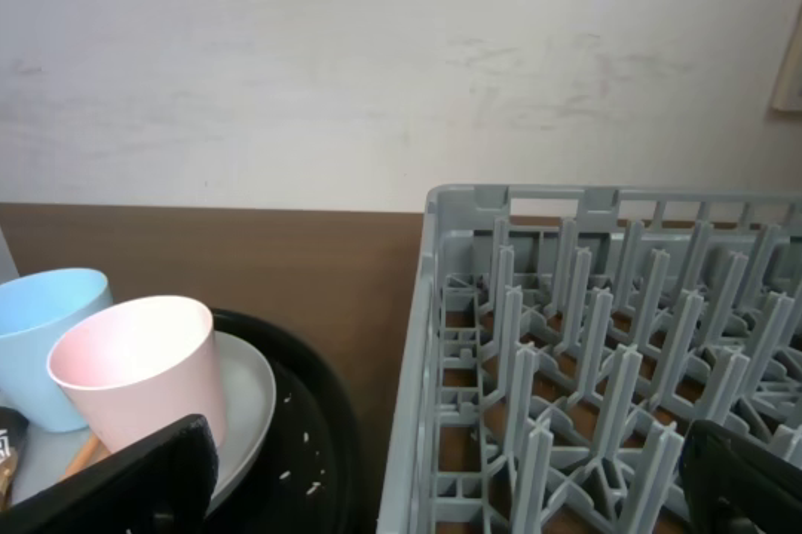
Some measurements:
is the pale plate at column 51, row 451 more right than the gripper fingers No
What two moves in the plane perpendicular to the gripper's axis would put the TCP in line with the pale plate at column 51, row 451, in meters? 0.235 m left and 0.149 m down
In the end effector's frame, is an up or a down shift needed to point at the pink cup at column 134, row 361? Down
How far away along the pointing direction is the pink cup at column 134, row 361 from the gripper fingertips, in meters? Approx. 0.160 m
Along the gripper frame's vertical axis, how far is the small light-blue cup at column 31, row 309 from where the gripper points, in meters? 0.081 m down
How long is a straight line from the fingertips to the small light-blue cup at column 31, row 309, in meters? Approx. 0.336 m
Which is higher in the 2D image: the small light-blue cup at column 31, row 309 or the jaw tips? The small light-blue cup at column 31, row 309
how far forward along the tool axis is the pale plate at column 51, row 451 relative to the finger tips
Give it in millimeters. Approx. 140 mm
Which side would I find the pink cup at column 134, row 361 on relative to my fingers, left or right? Left
